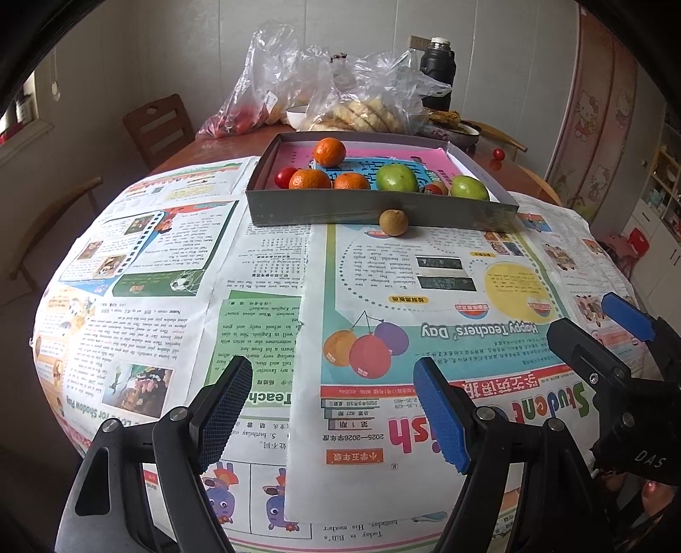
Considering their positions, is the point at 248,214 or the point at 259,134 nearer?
the point at 248,214

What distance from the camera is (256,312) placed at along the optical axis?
0.180m

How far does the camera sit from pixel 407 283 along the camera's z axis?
0.205 m

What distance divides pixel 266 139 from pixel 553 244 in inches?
22.09

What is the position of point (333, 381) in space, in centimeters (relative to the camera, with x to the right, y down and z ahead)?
(-0.1, 5.3, 14.8)

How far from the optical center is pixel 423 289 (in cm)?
20.1

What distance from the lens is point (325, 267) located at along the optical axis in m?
0.214

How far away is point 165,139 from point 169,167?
0.749 metres

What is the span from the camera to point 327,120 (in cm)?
38.2

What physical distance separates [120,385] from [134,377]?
0.014 m

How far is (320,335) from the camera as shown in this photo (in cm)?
16.9

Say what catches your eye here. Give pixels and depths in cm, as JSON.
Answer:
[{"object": "shallow grey cardboard tray", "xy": [374, 210], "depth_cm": 24.6}, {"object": "small brown round fruit", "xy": [394, 222], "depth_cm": 23.2}]

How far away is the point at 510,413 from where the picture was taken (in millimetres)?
129

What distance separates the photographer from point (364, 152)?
38.2cm

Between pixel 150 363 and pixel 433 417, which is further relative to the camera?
pixel 150 363

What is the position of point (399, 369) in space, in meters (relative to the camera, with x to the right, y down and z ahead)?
(0.040, 0.049, 0.154)

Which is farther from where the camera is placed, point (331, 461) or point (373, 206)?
point (373, 206)

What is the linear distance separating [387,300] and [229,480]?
0.159 m
